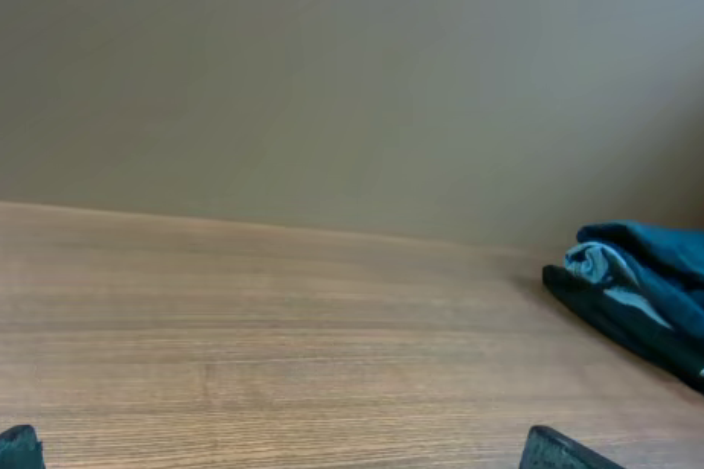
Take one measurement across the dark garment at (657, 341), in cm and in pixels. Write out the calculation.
True size ≈ 3.9 cm
Edges: (647, 359), (666, 327)
Size in the image = sqrt((666 - 647)^2 + (359 - 327)^2) = 37 px
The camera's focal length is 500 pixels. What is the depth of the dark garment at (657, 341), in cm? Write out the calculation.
Distance from the camera = focal length * true size / size in the image = 500 * 3.9 / 37 = 52.7 cm
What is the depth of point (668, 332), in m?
0.530
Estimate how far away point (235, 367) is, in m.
0.391
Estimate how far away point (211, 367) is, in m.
0.385
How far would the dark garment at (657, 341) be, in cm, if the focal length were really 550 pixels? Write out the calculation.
Distance from the camera = focal length * true size / size in the image = 550 * 3.9 / 37 = 58.0 cm
